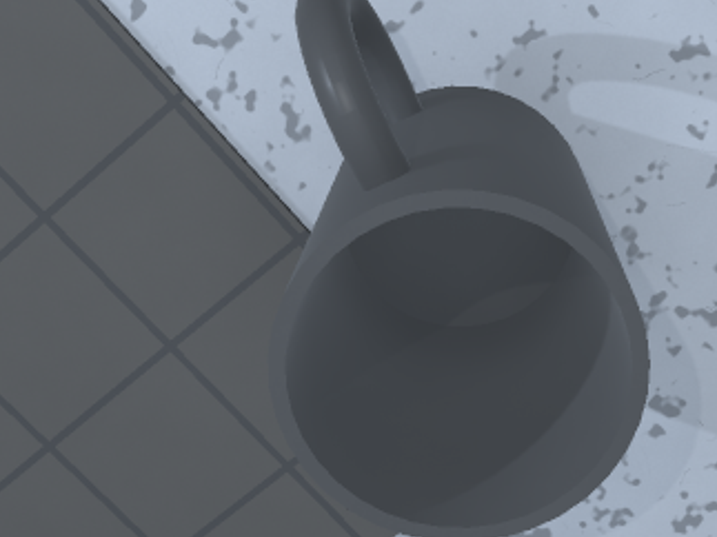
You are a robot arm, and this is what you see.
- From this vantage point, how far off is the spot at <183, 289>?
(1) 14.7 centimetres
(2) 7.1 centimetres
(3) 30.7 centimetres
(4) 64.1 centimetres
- (3) 30.7 centimetres
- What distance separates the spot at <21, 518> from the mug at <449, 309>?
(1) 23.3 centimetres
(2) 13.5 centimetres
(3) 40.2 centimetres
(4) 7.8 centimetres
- (2) 13.5 centimetres
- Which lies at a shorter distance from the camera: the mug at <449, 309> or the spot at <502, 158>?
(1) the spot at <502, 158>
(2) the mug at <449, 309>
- (1) the spot at <502, 158>
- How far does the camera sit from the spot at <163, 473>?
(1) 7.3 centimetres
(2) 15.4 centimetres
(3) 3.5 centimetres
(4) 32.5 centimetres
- (4) 32.5 centimetres
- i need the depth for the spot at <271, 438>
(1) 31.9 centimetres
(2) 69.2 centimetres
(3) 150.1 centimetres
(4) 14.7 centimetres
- (1) 31.9 centimetres
